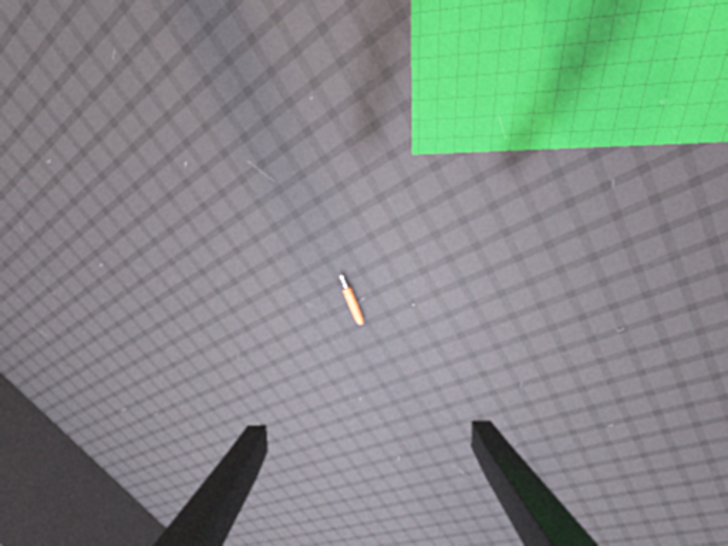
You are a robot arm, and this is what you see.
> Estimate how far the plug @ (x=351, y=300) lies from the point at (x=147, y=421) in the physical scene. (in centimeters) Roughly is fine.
They're about 36 cm apart.
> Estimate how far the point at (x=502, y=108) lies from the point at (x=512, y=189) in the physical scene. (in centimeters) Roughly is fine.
They're about 6 cm apart.
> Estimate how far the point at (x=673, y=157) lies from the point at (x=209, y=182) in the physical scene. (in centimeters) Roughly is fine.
They're about 35 cm apart.
